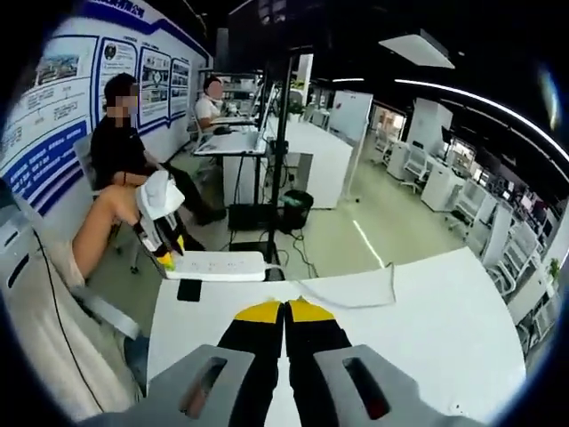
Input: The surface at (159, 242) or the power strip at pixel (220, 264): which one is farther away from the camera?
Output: Given the surface at (159, 242) and the power strip at pixel (220, 264), the farther one from the lens is the power strip at pixel (220, 264).
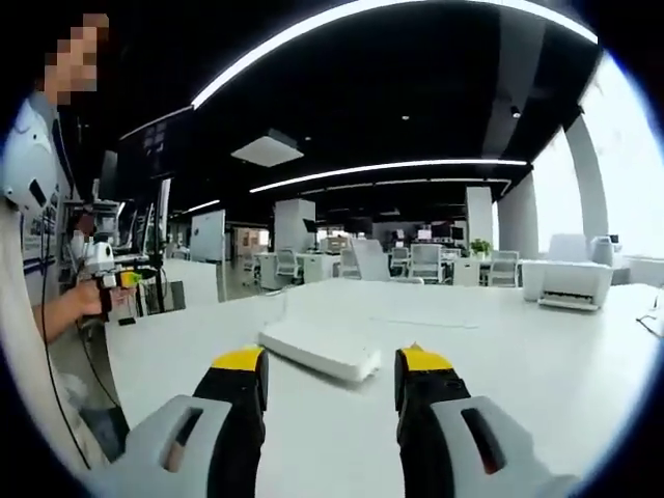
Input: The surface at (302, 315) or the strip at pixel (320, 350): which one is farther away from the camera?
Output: Given the surface at (302, 315) and the strip at pixel (320, 350), the farther one from the lens is the surface at (302, 315).
